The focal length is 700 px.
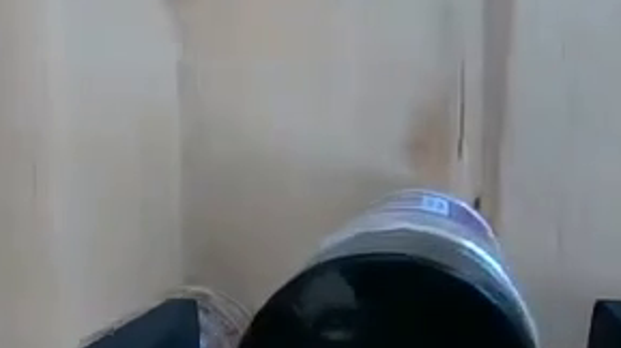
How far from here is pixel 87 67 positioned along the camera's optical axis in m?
0.218

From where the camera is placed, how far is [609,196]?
19.0 centimetres

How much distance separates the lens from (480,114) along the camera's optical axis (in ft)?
0.643

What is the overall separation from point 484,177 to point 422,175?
0.018 metres

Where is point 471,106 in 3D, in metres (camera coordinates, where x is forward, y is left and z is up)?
(0.196, -0.046, 0.019)

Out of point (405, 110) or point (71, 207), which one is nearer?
point (405, 110)

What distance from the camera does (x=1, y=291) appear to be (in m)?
0.227

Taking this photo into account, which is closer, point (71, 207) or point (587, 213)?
point (587, 213)

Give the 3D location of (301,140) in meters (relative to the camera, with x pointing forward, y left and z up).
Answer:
(0.206, 0.002, 0.010)

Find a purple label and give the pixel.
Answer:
[435, 209]

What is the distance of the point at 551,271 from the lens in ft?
0.636

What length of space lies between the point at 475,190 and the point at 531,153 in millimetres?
18

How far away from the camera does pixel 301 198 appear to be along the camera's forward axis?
0.207 meters

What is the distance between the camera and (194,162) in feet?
0.697

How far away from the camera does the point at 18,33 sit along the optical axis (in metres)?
0.222

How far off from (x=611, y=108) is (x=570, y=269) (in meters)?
0.046

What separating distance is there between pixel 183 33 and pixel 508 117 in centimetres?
9.8

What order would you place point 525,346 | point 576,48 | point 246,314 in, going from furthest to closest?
1. point 246,314
2. point 576,48
3. point 525,346
